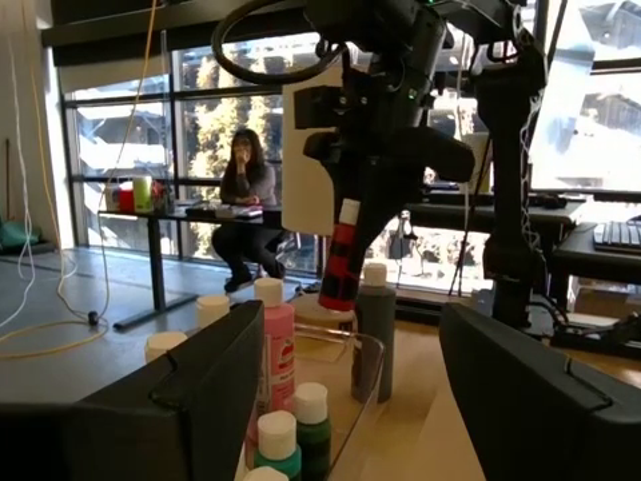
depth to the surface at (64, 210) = 449 cm
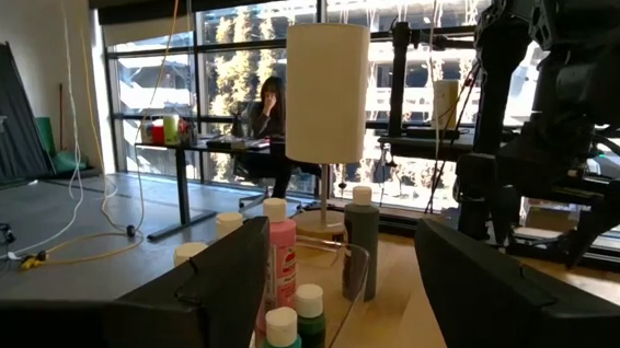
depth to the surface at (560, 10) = 33 cm
